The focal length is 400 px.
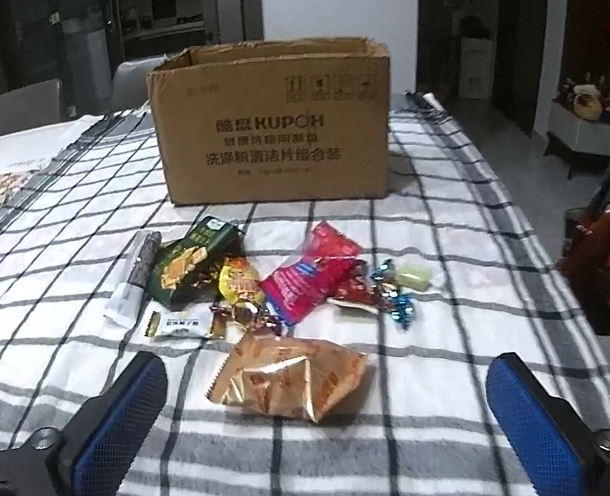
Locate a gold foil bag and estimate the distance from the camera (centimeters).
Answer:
(292, 378), 20.4 centimeters

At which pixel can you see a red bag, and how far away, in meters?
(312, 274), 0.278 meters

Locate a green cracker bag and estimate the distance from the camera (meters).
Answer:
(189, 261), 0.300 meters

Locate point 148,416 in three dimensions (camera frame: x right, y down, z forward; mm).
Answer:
(-43, 45, 95)

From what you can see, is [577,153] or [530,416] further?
[577,153]

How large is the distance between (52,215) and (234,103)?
0.29 m

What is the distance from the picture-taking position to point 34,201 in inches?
18.89

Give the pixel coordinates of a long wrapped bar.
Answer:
(134, 274)

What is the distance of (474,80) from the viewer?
10.393ft

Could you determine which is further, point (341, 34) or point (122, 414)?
point (341, 34)

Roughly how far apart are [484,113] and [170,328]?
3.35 metres

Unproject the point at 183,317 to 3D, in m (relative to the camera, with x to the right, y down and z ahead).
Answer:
(-0.088, 0.050, 0.275)

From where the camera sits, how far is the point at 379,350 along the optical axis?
25.2 cm

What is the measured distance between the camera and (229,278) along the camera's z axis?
0.29 meters

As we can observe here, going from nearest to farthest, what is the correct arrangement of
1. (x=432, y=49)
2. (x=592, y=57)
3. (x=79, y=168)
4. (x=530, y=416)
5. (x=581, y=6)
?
(x=530, y=416) < (x=79, y=168) < (x=581, y=6) < (x=592, y=57) < (x=432, y=49)

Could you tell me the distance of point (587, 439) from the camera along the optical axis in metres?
0.06

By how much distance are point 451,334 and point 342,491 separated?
0.13 meters

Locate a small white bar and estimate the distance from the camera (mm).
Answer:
[179, 326], 267 mm

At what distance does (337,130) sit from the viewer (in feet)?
1.19

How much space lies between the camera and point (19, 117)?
87.5 centimetres

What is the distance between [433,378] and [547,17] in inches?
111.69

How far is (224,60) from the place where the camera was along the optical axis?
45.3cm

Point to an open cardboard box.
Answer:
(273, 132)
